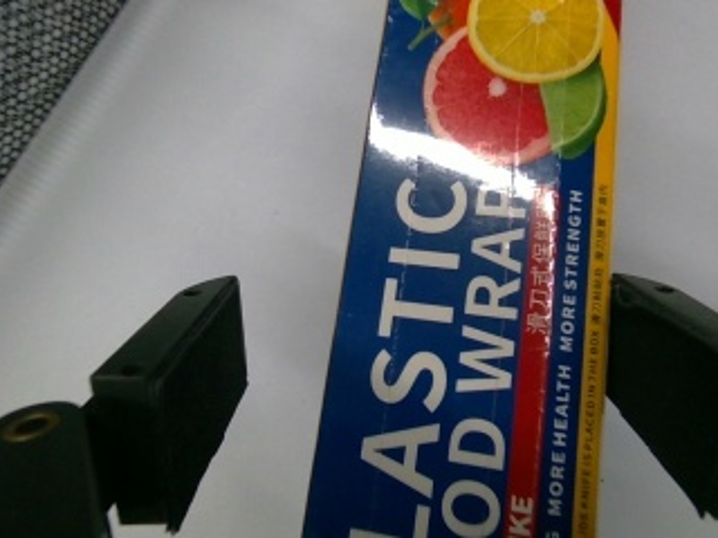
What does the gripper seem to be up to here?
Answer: It seems to be lining up its jaws around a long box to grasp it.
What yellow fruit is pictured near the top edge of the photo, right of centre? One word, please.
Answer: Lemon
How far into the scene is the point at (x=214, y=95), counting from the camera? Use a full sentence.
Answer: The depth at the point at (x=214, y=95) is 6.8 inches.
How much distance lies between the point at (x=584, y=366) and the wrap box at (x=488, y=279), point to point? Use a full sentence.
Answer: Going straight from the point at (x=584, y=366) to the wrap box at (x=488, y=279) covers 0.9 inches.
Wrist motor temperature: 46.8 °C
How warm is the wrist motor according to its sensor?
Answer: 46.8 °C
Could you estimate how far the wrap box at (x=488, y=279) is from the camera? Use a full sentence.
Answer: The wrap box at (x=488, y=279) has a depth from the camera of 3.7 inches.
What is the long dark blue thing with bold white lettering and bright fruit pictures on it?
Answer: A box of plastic food wrap
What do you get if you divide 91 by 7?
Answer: Dividing 91 by 7 gives 13.
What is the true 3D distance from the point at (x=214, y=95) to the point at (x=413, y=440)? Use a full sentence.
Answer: The estimated distance from the point at (x=413, y=440) to the point at (x=214, y=95) is 5.5 inches.
